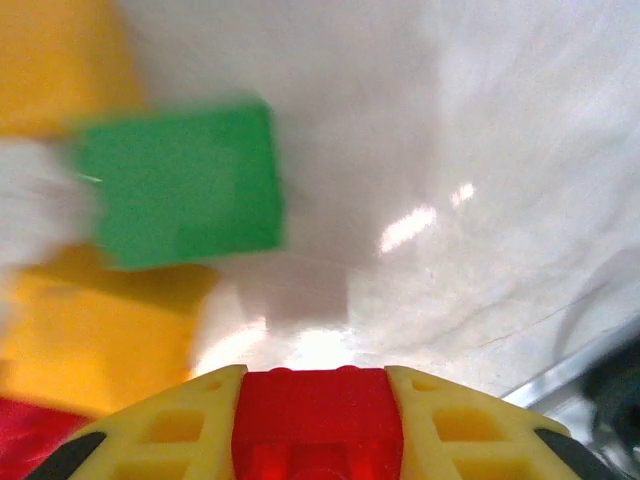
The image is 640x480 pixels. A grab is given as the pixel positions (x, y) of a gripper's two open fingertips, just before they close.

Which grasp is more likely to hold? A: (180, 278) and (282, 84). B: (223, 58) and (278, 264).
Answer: B

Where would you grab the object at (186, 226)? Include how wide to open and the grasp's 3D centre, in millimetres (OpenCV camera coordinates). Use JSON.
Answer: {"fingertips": [[94, 104], [291, 254]], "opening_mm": 63, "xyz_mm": [-30, -15, 104]}

